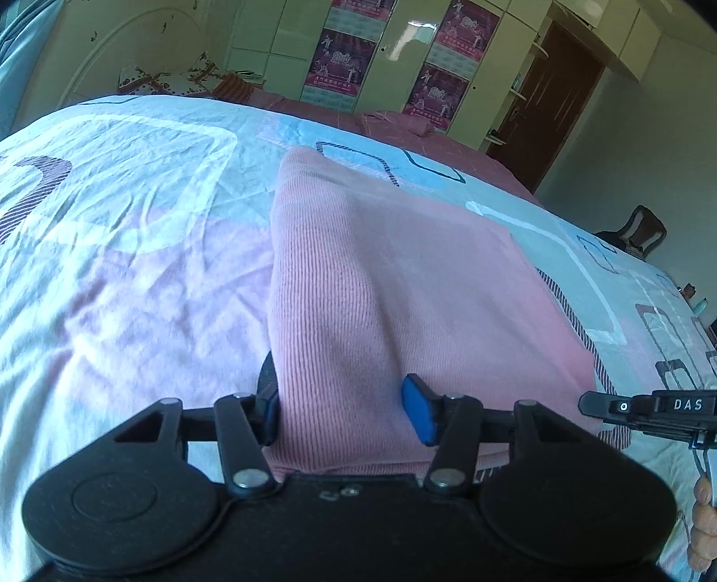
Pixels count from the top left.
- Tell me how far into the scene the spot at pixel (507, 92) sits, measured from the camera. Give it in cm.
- The spot at pixel (507, 92) is at a depth of 201.6cm.
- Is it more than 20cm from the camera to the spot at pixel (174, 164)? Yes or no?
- yes
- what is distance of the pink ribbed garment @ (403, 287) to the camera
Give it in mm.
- Measured from the camera, the pink ribbed garment @ (403, 287) is 186mm away.
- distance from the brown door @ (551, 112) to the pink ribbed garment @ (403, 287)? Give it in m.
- Between the brown door @ (551, 112) and the pink ribbed garment @ (403, 287), the distance is 3.607m.
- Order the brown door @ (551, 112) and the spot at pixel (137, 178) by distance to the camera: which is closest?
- Of the brown door @ (551, 112) and the spot at pixel (137, 178), the one in front from the camera's view is the spot at pixel (137, 178).
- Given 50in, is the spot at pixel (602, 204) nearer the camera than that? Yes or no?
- no
